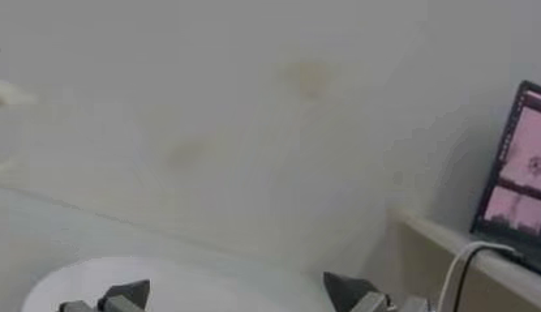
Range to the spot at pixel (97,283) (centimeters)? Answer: Looks like 43.0 centimeters.
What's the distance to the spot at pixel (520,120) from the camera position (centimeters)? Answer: Maybe 72.4 centimeters.
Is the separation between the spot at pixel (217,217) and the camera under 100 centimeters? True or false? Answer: true
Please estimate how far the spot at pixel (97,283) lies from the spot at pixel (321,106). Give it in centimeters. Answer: I get 45.8 centimeters.
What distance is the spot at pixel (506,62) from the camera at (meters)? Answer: I'd say 0.790 meters.
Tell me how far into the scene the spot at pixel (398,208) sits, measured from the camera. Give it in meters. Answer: 0.789 meters.
